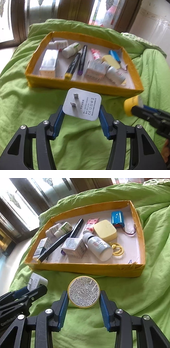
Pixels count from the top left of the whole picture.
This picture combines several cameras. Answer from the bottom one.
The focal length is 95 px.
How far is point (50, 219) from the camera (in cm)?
33.1
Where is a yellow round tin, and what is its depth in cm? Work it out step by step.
Pixel: (83, 291)
Opposite edges: (67, 288), (99, 295)
Apparent size = √((99 - 67)² + (295 - 288)²) = 33 px
Actual size ≈ 3.9 cm
Depth = focal length · actual size / apparent size = 95 · 3.9 / 33 = 11.2 cm
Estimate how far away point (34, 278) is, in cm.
16.9
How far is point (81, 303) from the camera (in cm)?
10.4
